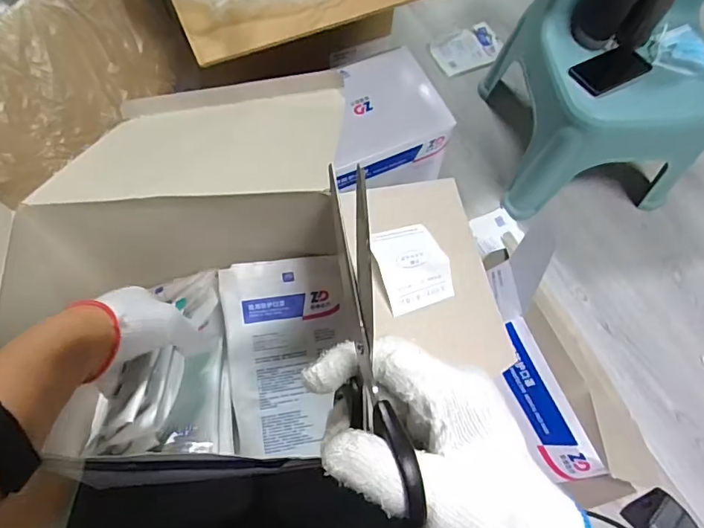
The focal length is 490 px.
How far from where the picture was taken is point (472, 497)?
0.23 m

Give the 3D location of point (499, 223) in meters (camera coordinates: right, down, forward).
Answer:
(0.348, -0.096, 1.147)

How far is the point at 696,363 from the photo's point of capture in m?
1.09

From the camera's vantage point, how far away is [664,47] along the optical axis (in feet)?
3.11

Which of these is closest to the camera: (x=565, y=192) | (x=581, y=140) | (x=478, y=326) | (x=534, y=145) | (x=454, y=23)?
(x=478, y=326)

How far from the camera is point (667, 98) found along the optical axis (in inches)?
36.89

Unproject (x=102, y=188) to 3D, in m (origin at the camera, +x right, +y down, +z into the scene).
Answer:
(-0.208, -0.063, 0.405)

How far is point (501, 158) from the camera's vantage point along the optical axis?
3.838ft

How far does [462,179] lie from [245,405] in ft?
3.08

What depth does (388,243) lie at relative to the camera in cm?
34.7

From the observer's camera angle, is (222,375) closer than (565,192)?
Yes

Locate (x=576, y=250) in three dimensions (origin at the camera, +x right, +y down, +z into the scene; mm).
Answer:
(523, -32, 1135)

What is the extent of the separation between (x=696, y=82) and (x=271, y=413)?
998mm

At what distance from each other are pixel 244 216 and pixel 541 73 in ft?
2.69

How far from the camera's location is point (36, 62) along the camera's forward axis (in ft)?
2.09

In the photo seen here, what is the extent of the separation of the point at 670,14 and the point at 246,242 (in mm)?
999

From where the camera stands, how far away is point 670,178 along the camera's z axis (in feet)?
3.54

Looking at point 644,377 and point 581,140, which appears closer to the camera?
point 581,140

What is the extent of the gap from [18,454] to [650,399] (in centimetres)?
116.0

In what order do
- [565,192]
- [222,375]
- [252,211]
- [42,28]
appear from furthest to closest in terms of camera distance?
[565,192], [42,28], [222,375], [252,211]

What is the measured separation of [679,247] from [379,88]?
822mm

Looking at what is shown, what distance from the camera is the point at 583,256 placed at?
3.704ft

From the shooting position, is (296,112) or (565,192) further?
(565,192)
